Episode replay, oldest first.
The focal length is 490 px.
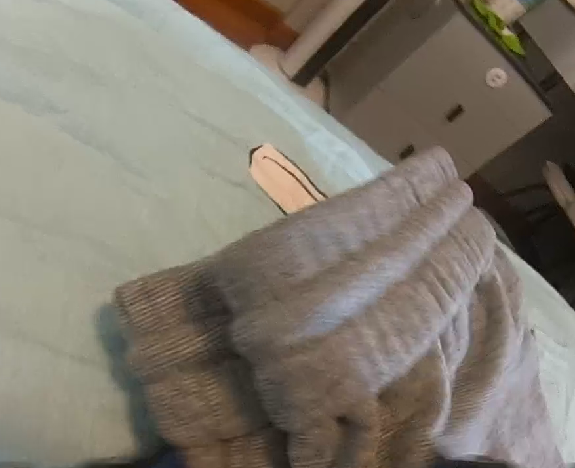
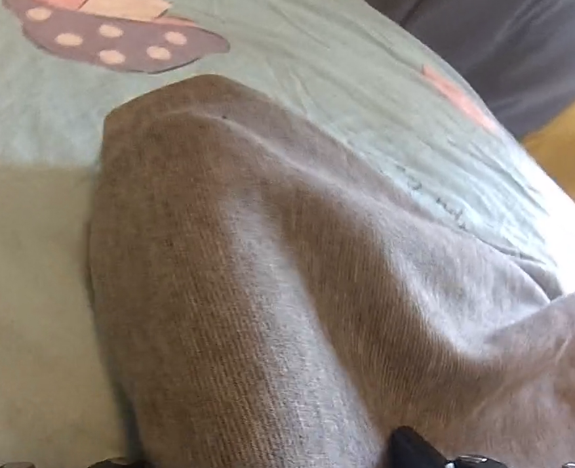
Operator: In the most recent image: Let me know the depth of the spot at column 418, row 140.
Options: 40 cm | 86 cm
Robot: 40 cm
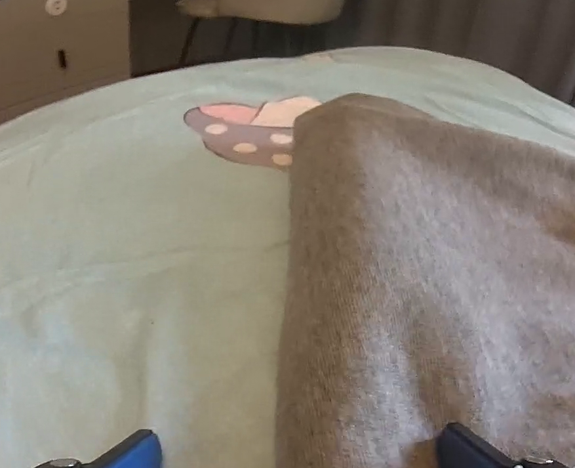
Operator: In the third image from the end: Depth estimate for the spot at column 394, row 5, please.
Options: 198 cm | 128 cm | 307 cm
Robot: 128 cm
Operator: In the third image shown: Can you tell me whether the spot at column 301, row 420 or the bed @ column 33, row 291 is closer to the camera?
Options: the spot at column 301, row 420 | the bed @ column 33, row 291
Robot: the spot at column 301, row 420
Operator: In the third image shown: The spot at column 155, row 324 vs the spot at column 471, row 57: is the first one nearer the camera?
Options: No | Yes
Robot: Yes
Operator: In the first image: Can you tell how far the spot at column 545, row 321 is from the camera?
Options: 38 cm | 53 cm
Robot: 38 cm
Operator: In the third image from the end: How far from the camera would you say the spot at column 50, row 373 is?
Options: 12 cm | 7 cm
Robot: 12 cm
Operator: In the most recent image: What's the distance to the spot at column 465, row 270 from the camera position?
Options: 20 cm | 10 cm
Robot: 20 cm
